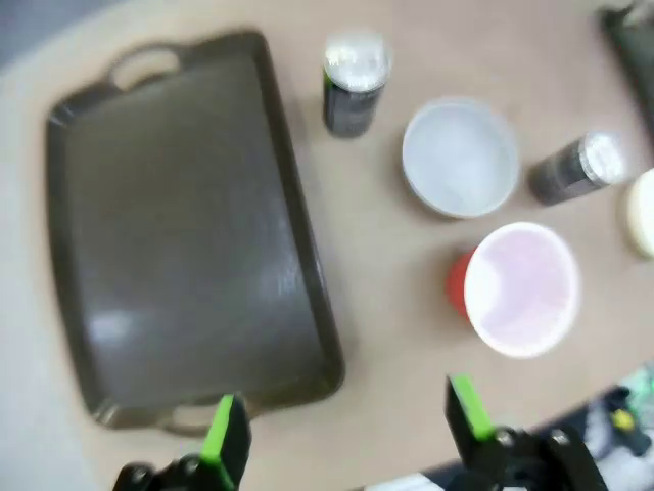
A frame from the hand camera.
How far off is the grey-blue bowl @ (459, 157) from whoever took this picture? around 34.3 centimetres
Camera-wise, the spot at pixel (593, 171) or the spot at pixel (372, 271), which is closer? the spot at pixel (593, 171)
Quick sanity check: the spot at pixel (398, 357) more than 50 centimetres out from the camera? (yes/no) no
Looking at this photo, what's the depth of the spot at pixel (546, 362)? around 33.6 centimetres
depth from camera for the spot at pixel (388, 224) around 34.8 centimetres
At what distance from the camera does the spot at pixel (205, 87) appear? around 34.6 centimetres
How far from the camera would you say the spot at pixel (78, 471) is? around 32.6 centimetres
